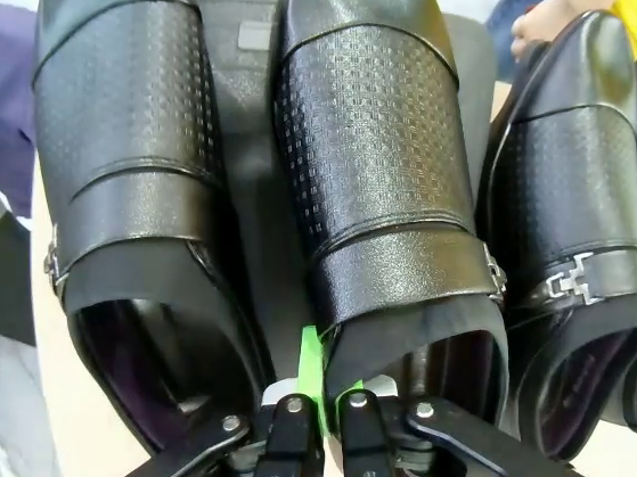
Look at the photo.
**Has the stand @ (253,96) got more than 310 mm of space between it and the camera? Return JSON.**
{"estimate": false}

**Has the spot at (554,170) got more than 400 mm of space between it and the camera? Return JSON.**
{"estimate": false}

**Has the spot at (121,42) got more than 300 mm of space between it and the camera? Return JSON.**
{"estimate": false}

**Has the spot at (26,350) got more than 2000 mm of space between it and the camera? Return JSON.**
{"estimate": false}

